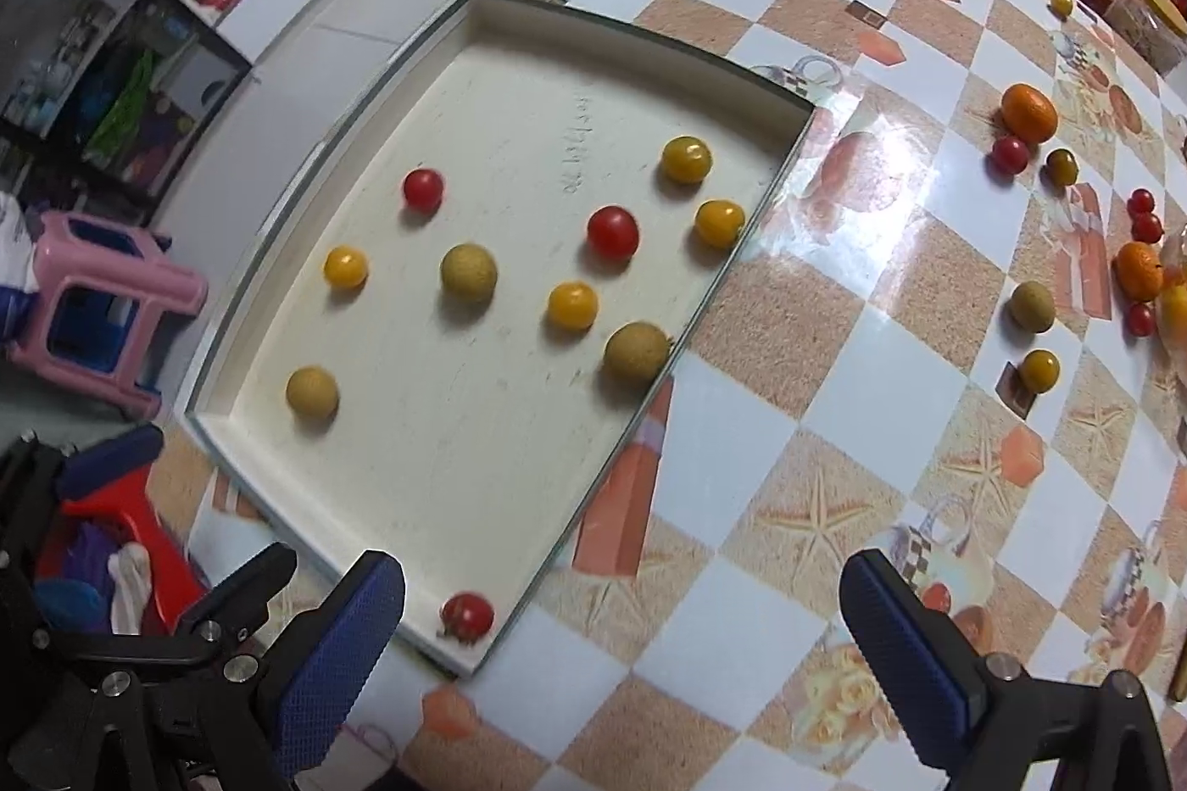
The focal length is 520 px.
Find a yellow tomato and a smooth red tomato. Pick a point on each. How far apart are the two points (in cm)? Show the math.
Yellow tomato: pixel (720, 220), depth ≈ 21.0 cm
Smooth red tomato: pixel (612, 232), depth ≈ 21.2 cm
Difference across the image ≈ 4.6 cm
Depth difference = 21.2 - 21.0 = 0.2 cm
Total distance = √(difference across the image² + depth difference²) = √(4.6² + 0.2²) = 4.6 cm
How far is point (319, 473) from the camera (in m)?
0.235
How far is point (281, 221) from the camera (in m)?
0.217
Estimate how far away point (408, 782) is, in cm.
21.7
